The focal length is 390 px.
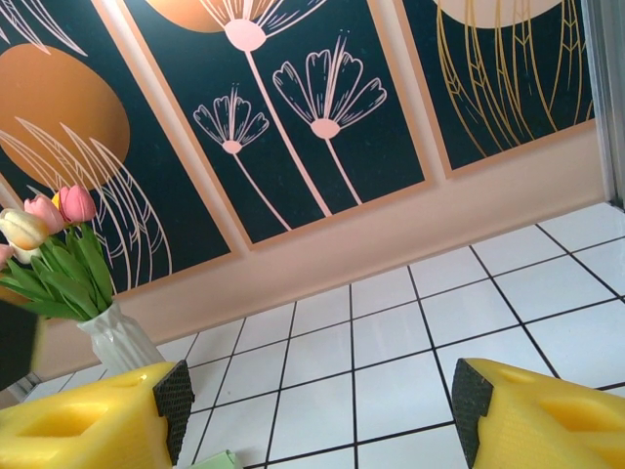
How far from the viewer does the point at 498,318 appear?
0.448 m

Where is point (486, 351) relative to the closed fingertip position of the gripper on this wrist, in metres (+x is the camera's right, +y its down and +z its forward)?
(0.186, 0.087, 0.321)

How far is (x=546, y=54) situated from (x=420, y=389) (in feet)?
1.556

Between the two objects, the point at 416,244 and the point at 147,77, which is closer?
the point at 147,77

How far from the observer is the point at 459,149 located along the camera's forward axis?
584 mm

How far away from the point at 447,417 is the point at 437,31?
48.0cm

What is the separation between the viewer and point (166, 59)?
0.560 metres

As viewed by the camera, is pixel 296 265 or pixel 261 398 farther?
pixel 296 265

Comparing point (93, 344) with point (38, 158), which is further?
point (38, 158)

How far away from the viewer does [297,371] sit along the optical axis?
51.0 centimetres

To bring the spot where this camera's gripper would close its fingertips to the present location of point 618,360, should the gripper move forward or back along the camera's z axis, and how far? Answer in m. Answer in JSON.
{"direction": "forward", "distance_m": 0.253}

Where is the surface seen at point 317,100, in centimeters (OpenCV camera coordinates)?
(0.8, -20.4, 56.9)

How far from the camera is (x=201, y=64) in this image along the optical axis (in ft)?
1.839

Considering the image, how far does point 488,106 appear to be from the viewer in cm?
55.5

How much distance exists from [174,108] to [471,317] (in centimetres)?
51.6

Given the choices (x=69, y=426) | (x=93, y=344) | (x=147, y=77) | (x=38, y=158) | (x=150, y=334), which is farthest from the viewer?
(x=150, y=334)

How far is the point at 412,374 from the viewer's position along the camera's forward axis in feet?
1.400

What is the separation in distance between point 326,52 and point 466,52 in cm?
19.3

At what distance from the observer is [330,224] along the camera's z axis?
649 millimetres

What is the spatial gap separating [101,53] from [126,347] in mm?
426

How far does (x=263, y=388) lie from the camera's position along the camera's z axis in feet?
1.667

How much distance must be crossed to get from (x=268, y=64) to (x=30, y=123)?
400 millimetres

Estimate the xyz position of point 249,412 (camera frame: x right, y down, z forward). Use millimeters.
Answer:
(-78, 217, 478)

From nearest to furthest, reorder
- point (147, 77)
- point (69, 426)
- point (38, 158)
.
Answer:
point (69, 426) < point (147, 77) < point (38, 158)

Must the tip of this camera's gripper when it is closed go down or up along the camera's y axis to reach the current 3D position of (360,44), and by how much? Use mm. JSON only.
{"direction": "up", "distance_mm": 304}

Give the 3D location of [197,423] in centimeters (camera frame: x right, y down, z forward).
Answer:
(-14.9, 24.1, 50.0)

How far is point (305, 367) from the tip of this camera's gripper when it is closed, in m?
0.440
